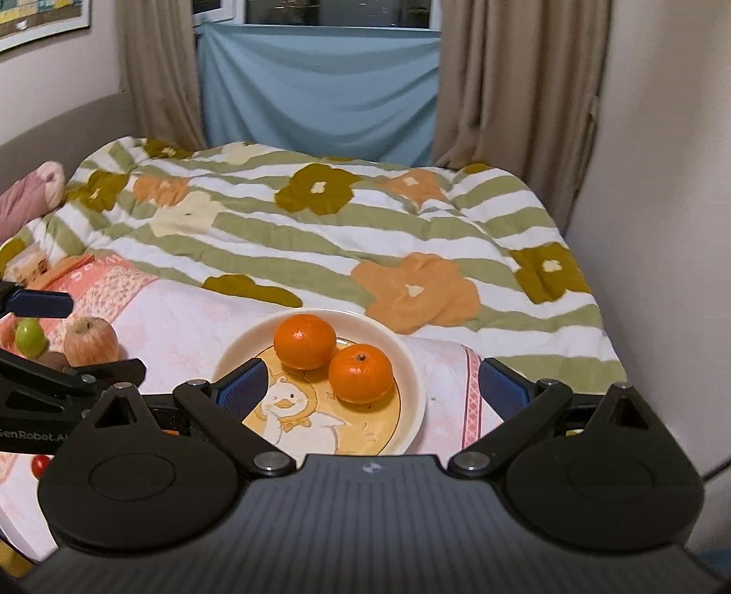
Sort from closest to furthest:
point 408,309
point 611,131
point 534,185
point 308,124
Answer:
point 408,309
point 611,131
point 534,185
point 308,124

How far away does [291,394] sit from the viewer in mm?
312

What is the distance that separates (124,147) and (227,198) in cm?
67.9

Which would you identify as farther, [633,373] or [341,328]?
[633,373]

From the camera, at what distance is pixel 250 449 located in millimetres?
61

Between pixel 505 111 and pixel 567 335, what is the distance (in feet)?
2.687

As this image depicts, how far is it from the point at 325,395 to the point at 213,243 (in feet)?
2.199

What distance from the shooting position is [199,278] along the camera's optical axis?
73.6 cm

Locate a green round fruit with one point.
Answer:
[29,336]

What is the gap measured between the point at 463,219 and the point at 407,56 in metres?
0.824

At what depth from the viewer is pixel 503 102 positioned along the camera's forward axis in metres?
0.984

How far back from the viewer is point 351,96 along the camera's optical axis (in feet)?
4.319

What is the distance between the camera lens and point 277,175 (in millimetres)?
1068

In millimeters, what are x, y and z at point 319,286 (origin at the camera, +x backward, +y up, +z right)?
(-708, -5, -108)

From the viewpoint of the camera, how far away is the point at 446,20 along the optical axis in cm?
90.9

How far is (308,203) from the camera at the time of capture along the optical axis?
94.3 centimetres

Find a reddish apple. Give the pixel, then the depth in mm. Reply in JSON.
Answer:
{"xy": [89, 341], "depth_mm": 267}

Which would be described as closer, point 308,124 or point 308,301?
point 308,301

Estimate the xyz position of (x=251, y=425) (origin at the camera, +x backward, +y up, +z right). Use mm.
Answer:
(-280, -129, -110)
